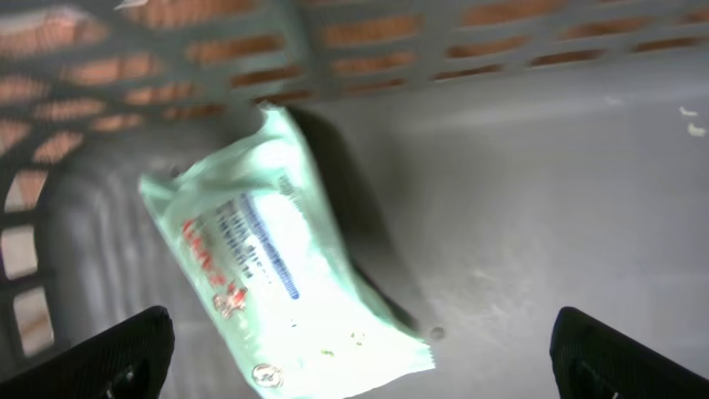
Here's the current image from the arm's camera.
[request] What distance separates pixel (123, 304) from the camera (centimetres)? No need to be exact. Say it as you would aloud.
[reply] eighteen centimetres
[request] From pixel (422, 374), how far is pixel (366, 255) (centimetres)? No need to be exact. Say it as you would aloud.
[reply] seven centimetres
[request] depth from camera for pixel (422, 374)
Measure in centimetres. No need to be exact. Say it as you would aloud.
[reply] eighteen centimetres
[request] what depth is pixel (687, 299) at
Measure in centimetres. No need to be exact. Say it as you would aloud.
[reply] seventeen centimetres
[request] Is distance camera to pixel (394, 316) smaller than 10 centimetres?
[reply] no
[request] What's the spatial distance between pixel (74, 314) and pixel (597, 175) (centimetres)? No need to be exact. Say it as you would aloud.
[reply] twenty-six centimetres
